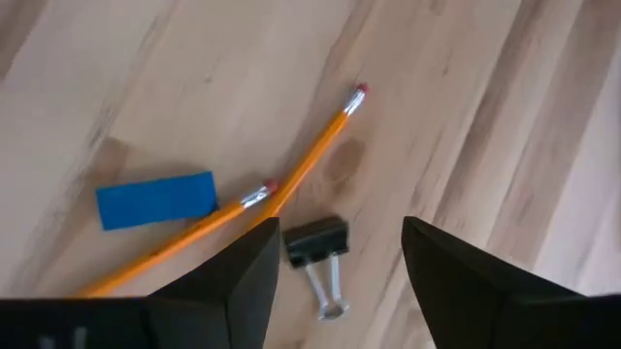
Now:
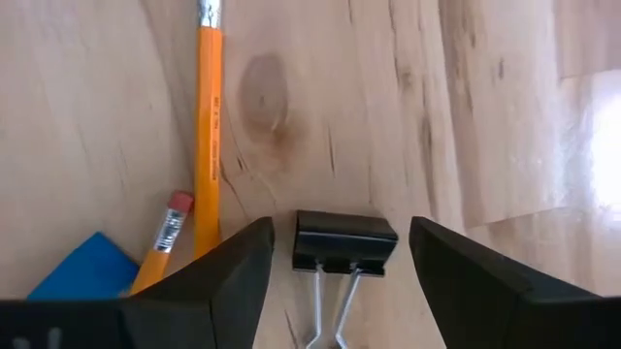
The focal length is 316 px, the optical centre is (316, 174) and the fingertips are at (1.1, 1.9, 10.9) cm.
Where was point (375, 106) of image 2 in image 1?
[395, 199]
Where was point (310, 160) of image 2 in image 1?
[346, 208]
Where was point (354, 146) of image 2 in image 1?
[372, 215]
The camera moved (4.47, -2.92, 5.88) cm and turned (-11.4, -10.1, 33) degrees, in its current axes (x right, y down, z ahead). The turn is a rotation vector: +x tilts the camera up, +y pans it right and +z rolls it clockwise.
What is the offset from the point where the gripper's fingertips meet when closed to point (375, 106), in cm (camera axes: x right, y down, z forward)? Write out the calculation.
Same point in image 1: (395, 199)
Lens distortion: small
Without the rotation = (395, 199) rotated by (11.4, 10.1, -33) degrees = (439, 71)
Shift in x = 439 - 375 = 64 px
Pixels from centre = 439 - 316 = 123 px
Depth = (focal length * move right - pixels from centre * move ahead) / shift = (316 * 4.47 - 123 * 5.88) / 64 = (1412.52 - 723.24) / 64 = 689.28 / 64 = 10.8 cm
Right of the camera = (x - centre x) * depth / focal length = (375 - 316) * 10.8 / 316 = 2.0 cm
Down from the camera = (y - centre y) * depth / focal length = (106 - 174) * 10.8 / 316 = -2.3 cm
From the fingertips = (right, down, depth) - fingertips = (2.0, -2.3, 10.8) - (1.1, 1.9, 10.9) = (0.9, -4.2, -0.1) cm
Between the fingers? no
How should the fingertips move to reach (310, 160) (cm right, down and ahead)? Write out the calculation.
Same point in image 1: (346, 208)
Lens distortion: small
Without the rotation = (346, 208) rotated by (11.4, 10.1, -33) degrees = (397, 109)
Shift in x = 397 - 310 = 87 px
Pixels from centre = 397 - 316 = 81 px
Depth = (focal length * move right - pixels from centre * move ahead) / shift = (316 * 4.47 - 81 * 5.88) / 87 = (1412.52 - 476.28) / 87 = 936.24 / 87 = 10.8 cm
Right of the camera = (x - centre x) * depth / focal length = (310 - 316) * 10.8 / 316 = -0.2 cm
Down from the camera = (y - centre y) * depth / focal length = (160 - 174) * 10.8 / 316 = -0.5 cm
From the fingertips = (right, down, depth) - fingertips = (-0.2, -0.5, 10.8) - (1.1, 1.9, 10.9) = (-1.3, -2.4, -0.1) cm
Between the fingers? no
